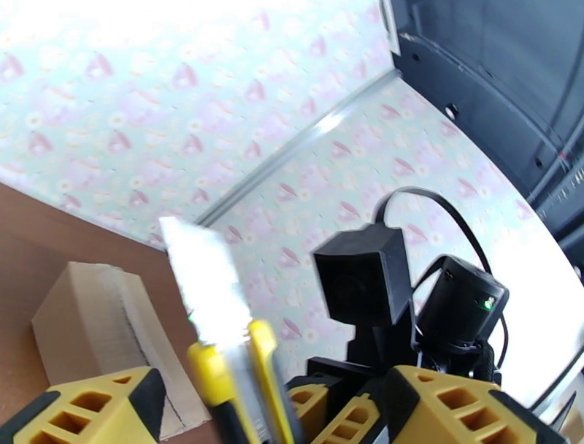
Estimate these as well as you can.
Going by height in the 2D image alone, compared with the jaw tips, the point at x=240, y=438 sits lower.
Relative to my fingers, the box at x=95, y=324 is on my left.
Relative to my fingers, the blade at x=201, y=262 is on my left.
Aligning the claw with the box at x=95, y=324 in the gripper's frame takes 20.4 centimetres left and 14.2 centimetres down.
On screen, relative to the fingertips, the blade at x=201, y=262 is higher.
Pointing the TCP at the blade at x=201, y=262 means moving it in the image up.
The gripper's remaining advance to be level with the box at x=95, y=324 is 14.8 centimetres.
